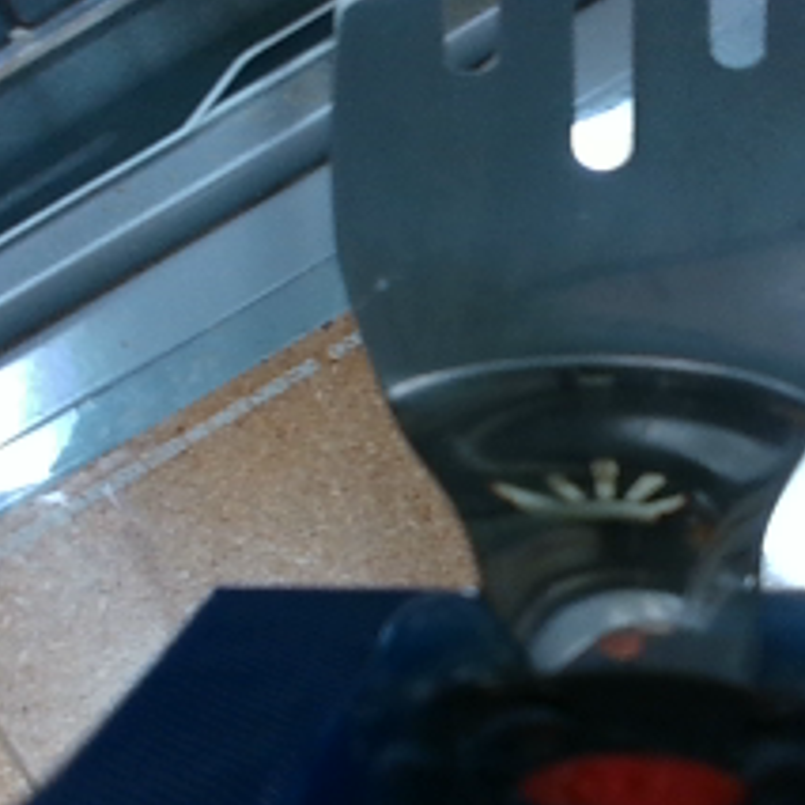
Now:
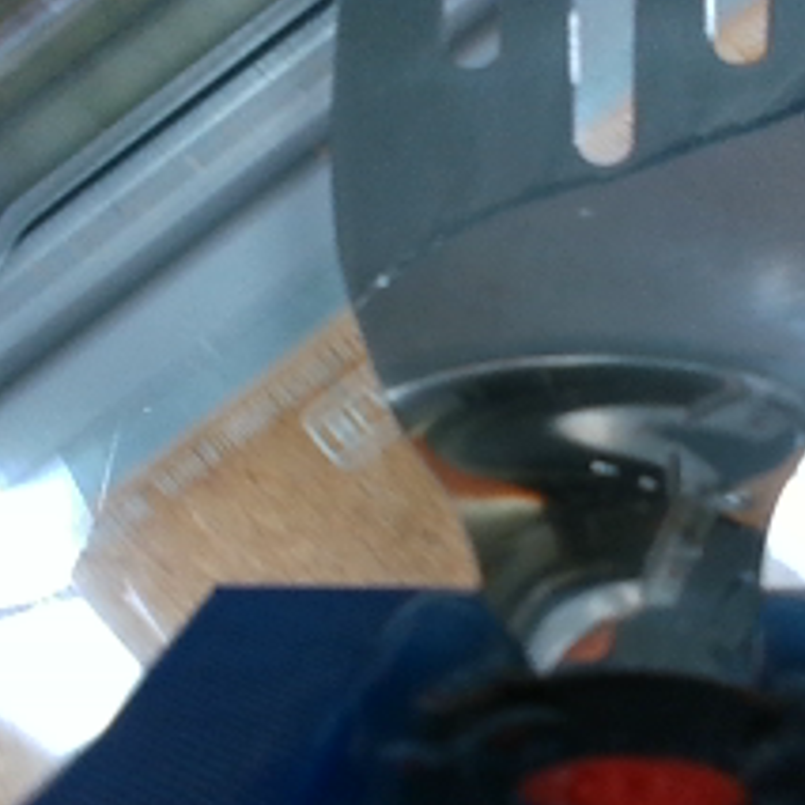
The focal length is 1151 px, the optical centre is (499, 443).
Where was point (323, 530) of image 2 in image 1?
hidden
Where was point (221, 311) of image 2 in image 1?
hidden
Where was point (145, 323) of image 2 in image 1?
hidden
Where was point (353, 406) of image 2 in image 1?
hidden
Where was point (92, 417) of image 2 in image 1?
[280, 273]
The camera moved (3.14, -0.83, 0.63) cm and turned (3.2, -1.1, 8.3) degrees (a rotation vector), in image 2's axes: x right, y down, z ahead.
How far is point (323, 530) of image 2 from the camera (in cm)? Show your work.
Match in image 1: hidden, so can't triangulate
Depth by eye ≈ 26.2 cm
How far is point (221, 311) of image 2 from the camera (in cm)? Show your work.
Match in image 1: hidden, so can't triangulate
Depth by eye ≈ 19.6 cm
